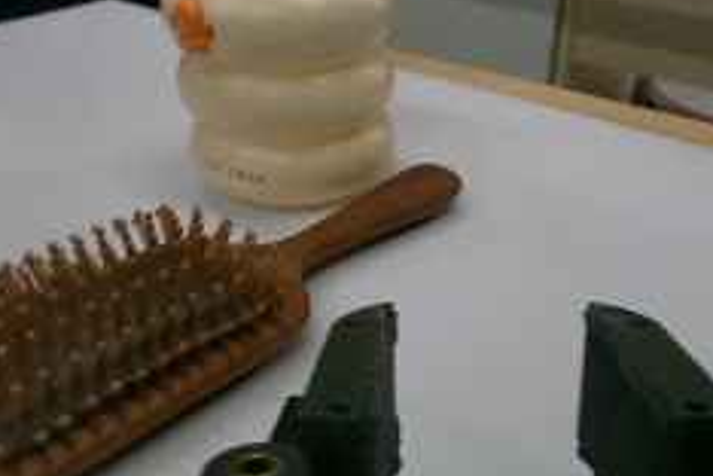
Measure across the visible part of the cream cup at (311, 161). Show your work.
Real size ≈ 9.2 cm
Edges: (200, 169), (388, 157)
Size in the image = √((388 - 200)² + (169 - 157)²) = 188 px
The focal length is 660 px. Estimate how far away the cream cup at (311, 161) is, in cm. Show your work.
Depth = focal length · real size / size in the image = 660 · 9.2 / 188 = 32.3 cm
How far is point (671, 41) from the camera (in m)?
1.343
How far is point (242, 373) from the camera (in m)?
0.233
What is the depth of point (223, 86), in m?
0.286
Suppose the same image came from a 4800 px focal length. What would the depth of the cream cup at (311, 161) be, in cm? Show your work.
Depth = focal length · real size / size in the image = 4800 · 9.2 / 188 = 234.9 cm
